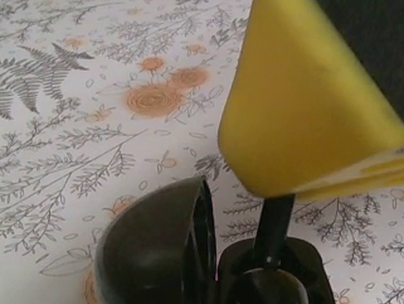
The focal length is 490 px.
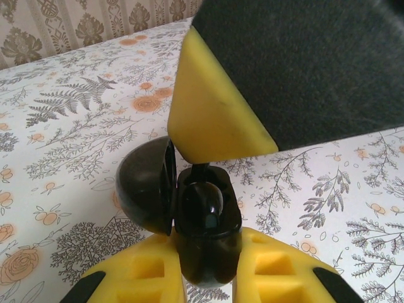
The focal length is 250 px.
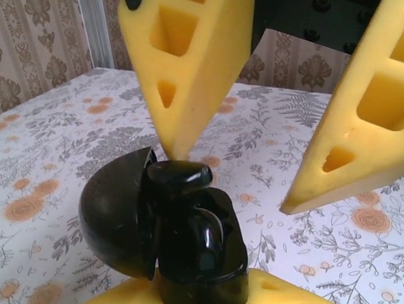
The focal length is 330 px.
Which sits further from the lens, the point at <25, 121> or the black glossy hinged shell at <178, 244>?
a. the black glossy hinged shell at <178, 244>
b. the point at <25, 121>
b. the point at <25, 121>
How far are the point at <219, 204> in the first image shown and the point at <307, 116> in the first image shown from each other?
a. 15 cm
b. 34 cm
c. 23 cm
c. 23 cm
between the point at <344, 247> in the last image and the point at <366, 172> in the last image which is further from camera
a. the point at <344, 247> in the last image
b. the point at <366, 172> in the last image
a. the point at <344, 247> in the last image
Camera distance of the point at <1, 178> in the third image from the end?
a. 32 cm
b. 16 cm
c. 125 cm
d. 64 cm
a. 32 cm
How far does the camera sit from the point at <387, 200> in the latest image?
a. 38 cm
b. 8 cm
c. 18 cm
a. 38 cm
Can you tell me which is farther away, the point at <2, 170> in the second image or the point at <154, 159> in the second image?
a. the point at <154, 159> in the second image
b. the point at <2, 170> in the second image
b. the point at <2, 170> in the second image
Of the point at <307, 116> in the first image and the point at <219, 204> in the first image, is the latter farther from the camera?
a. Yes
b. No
a. Yes
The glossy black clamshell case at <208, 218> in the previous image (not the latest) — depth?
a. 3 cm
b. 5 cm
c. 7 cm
c. 7 cm
